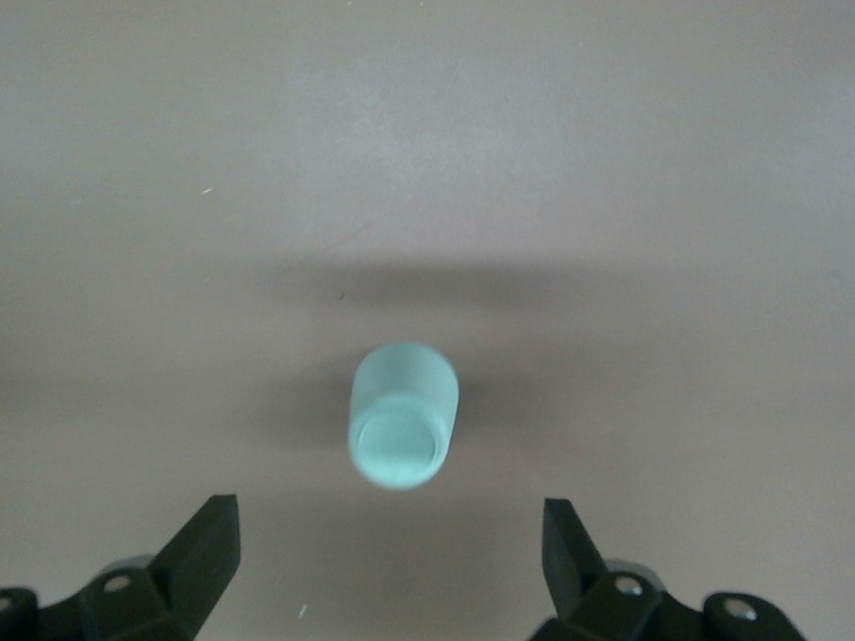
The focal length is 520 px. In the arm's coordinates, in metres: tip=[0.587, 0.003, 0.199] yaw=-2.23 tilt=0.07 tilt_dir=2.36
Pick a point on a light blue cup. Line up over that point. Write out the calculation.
Light blue cup: pixel (405, 394)
Spot straight below the gripper: (413, 371)
Gap right in the image ≈ -0.004 m
Gap up in the image ≈ -0.005 m
Image right, in the arm's axes = (cos(yaw), sin(yaw)) = (cos(-2.23), sin(-2.23)) = (-0.612, -0.790)
Image up, in the arm's axes = (-sin(yaw), cos(yaw)) = (0.790, -0.612)
Move = gap right × image right + gap up × image up = -0.004 × (-0.612, -0.790) + (-0.005) × (0.790, -0.612) = (-0.002, 0.006) m
Goal = tip + move = (0.587, 0.003) + (-0.002, 0.006) = (0.585, 0.009) m
Length of the move = √((-0.002)² + 0.006²) = 0.006 m
Lined up already (within 0.02 m)? 0.006 < 0.02, so yes
